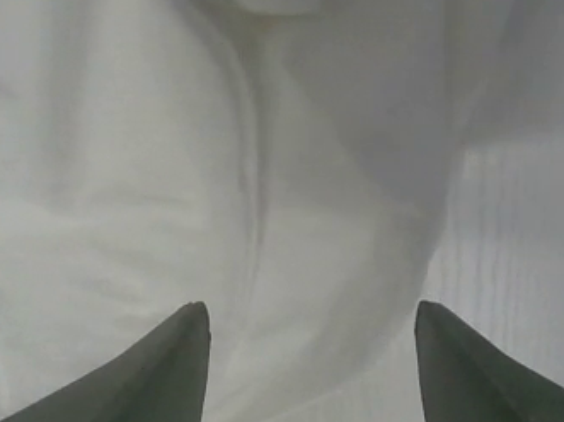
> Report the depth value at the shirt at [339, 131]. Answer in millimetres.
175
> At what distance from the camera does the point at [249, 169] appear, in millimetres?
192
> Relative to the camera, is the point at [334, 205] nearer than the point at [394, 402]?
Yes
